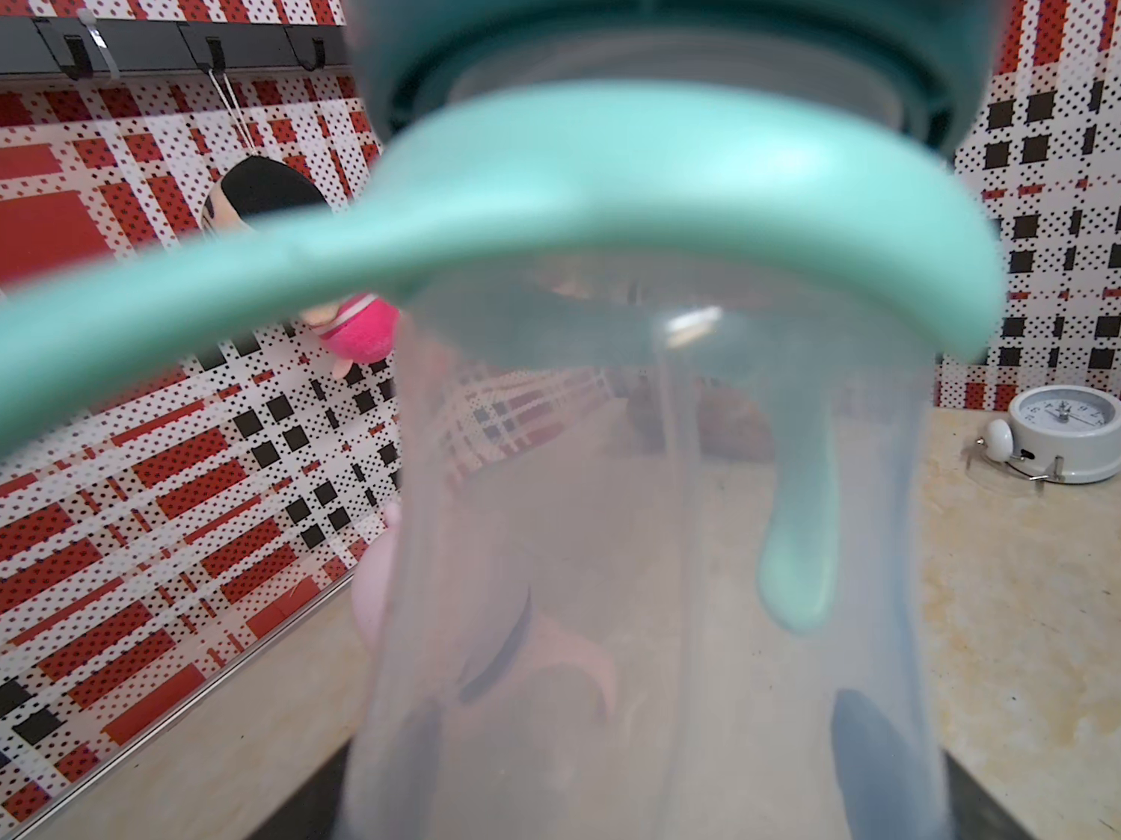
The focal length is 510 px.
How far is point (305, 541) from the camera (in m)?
0.551
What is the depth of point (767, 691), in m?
0.070
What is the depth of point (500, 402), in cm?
6.5
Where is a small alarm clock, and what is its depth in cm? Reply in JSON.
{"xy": [1060, 441], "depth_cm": 41.0}
